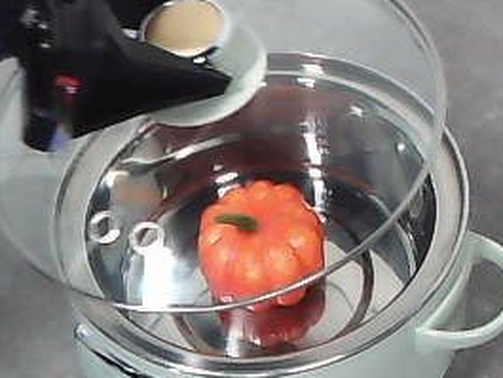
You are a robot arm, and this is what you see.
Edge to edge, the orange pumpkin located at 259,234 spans 76 mm.
